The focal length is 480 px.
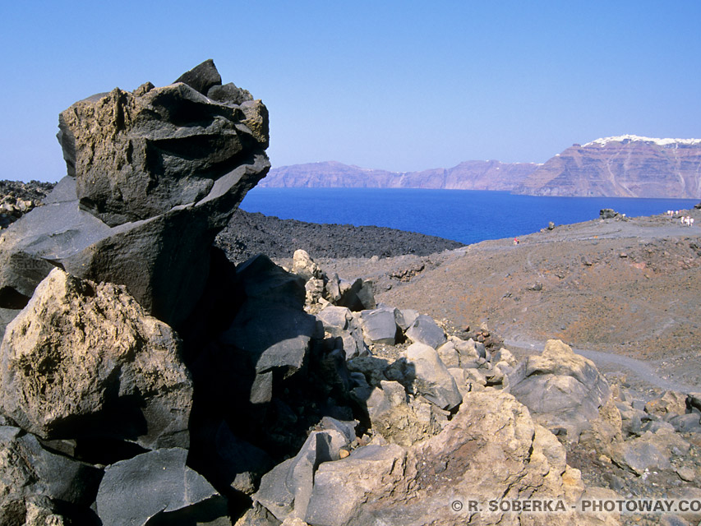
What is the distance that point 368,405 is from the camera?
249 inches

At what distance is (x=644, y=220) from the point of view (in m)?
32.5

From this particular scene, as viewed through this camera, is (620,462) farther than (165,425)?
Yes

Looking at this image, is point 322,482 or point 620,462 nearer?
point 322,482

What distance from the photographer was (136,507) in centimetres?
391

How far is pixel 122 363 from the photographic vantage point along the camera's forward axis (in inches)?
153

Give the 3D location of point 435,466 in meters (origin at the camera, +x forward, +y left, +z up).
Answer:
(4.18, -0.74, -1.78)

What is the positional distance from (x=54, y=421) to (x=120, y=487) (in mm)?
799

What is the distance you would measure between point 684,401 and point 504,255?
1526 cm

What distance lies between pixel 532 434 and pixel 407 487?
1.24 metres

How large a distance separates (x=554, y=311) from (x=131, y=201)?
58.6 feet

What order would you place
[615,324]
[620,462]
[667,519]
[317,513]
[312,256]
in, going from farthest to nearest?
[312,256] > [615,324] > [620,462] > [667,519] > [317,513]

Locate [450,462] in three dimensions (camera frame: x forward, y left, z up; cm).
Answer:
(419, -88, -174)

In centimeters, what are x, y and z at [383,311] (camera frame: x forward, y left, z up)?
(992, -68, -102)

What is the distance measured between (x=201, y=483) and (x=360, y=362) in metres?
4.04

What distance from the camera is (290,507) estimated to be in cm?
439

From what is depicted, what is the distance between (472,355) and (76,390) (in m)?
7.65

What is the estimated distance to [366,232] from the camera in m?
44.4

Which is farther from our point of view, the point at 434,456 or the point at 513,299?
the point at 513,299

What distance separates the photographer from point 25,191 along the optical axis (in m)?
28.8

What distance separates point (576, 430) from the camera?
7255 millimetres

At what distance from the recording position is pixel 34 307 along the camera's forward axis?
12.5ft

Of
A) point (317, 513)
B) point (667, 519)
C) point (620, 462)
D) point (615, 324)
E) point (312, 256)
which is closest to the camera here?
point (317, 513)
